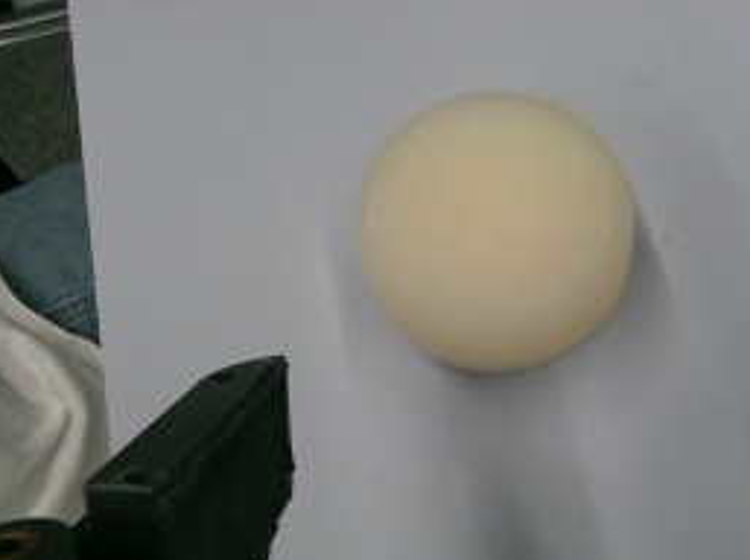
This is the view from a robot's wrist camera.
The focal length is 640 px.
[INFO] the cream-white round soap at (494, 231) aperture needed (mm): 63
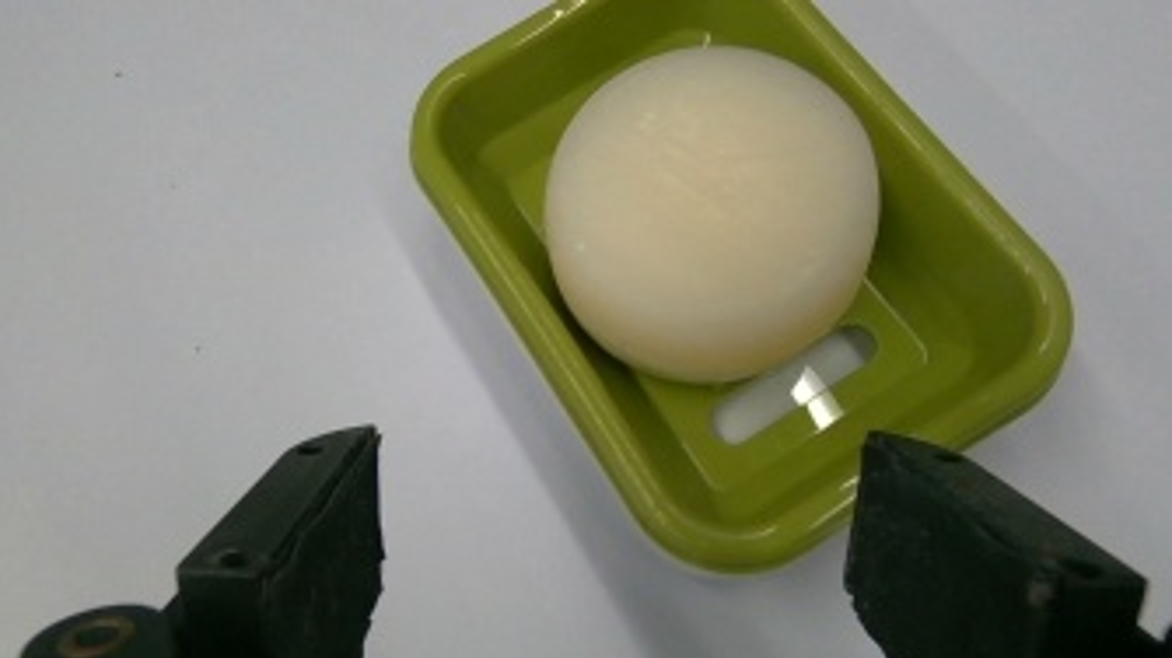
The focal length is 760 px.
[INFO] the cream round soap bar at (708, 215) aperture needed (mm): 64
